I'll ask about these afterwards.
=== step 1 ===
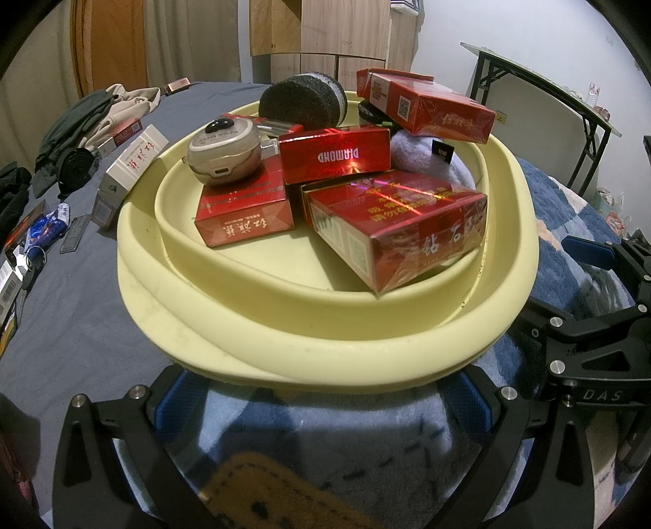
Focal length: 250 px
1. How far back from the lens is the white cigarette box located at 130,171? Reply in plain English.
Depth: 108 millimeters.
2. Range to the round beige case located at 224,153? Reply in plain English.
It's roughly 111 millimeters from the lens.
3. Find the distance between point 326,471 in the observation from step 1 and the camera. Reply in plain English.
Around 65 millimeters.
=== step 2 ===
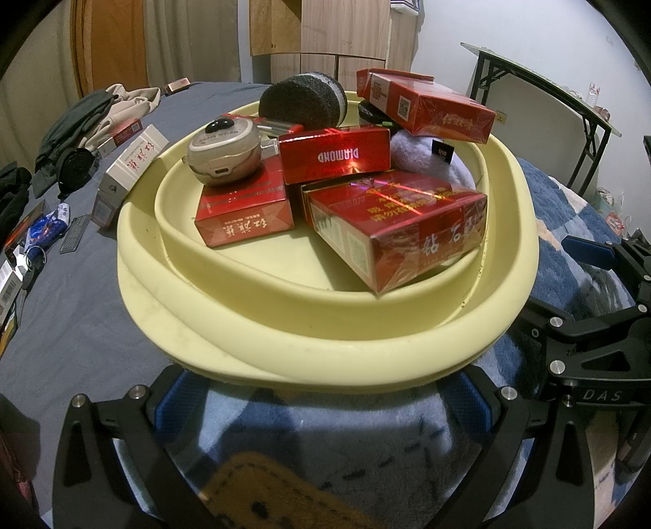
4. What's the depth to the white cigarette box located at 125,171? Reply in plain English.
That's 104 millimeters.
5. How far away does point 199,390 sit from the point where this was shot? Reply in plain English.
About 79 millimeters.
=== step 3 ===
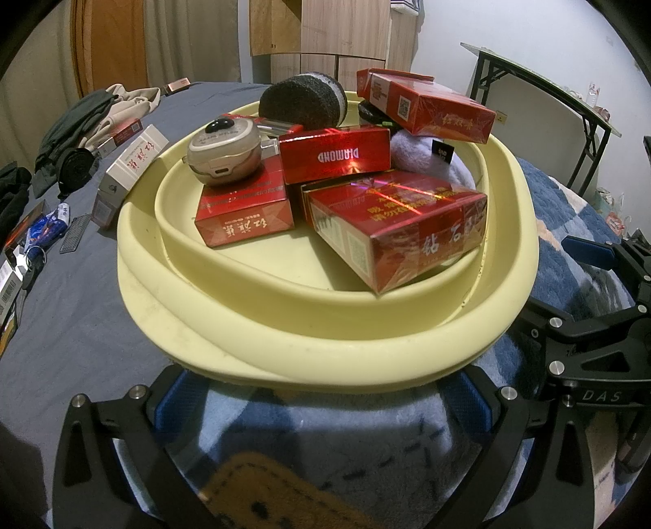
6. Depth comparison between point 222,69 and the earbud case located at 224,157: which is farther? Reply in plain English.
Point 222,69, I'd say.
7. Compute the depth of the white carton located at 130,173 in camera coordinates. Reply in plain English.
It's roughly 109 millimeters from the lens.
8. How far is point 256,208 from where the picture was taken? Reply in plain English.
Approximately 116 millimeters.
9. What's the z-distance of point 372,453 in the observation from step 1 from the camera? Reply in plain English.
Roughly 70 millimeters from the viewpoint.
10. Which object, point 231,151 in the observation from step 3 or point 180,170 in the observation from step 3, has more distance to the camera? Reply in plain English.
Point 180,170 in the observation from step 3, I'd say.
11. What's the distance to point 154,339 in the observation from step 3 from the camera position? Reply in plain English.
Approximately 66 millimeters.
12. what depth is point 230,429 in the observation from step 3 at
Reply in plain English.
Roughly 74 millimeters from the viewpoint.
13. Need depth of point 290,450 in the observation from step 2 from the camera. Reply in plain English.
That's 71 millimeters.
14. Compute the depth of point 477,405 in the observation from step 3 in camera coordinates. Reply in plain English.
Around 64 millimeters.
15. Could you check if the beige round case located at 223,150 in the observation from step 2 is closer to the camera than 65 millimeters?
no
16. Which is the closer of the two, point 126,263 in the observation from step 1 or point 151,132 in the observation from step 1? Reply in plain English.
Closer: point 126,263 in the observation from step 1
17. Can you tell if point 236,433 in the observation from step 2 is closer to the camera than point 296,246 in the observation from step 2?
yes
